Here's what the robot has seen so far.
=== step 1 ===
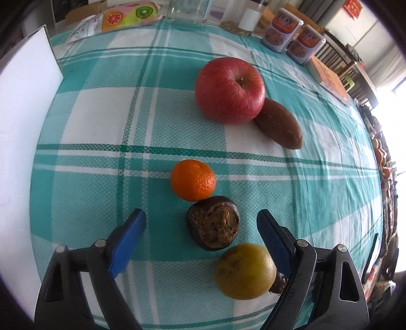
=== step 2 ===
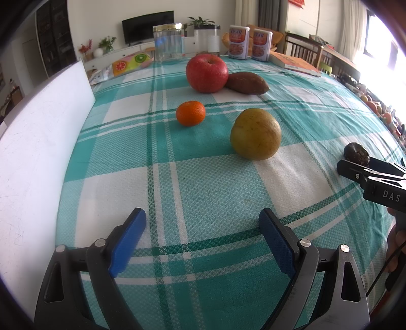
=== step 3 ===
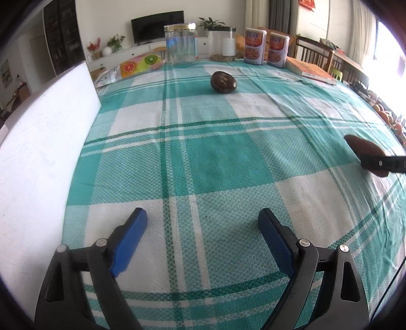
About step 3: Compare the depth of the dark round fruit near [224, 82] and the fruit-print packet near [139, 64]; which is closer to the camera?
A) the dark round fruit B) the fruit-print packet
A) the dark round fruit
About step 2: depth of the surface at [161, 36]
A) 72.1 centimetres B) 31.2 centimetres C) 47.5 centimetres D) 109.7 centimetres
B) 31.2 centimetres
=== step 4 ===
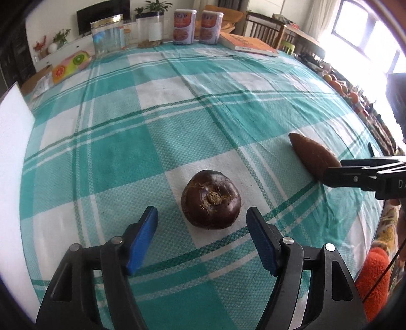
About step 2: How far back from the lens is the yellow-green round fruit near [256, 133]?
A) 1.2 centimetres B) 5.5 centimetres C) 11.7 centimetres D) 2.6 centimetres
C) 11.7 centimetres
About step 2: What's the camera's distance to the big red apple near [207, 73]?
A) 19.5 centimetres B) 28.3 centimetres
A) 19.5 centimetres
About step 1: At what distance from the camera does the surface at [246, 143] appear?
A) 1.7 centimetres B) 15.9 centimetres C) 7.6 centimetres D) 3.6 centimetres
B) 15.9 centimetres
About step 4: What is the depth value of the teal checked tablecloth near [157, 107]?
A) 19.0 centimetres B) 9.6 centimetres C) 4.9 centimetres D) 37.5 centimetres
A) 19.0 centimetres
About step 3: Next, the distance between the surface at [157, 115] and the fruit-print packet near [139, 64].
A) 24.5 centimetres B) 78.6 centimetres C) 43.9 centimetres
A) 24.5 centimetres
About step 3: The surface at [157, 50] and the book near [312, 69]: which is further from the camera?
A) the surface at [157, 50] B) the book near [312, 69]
A) the surface at [157, 50]
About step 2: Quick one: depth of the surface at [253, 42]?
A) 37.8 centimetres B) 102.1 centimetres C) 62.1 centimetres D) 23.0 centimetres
A) 37.8 centimetres
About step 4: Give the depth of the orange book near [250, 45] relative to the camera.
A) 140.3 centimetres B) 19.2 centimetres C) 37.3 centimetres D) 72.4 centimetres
C) 37.3 centimetres
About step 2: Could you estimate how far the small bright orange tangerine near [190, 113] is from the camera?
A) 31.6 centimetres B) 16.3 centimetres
B) 16.3 centimetres
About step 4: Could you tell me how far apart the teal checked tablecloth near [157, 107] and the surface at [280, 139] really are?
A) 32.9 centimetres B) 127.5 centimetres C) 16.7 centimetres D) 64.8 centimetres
C) 16.7 centimetres
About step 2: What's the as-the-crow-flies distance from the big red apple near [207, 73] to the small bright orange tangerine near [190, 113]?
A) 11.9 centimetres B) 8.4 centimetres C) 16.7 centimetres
B) 8.4 centimetres
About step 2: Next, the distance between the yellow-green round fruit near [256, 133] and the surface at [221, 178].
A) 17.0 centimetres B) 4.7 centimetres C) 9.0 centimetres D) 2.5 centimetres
B) 4.7 centimetres
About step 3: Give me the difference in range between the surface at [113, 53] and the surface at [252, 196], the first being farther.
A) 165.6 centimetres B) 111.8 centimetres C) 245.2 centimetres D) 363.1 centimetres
A) 165.6 centimetres
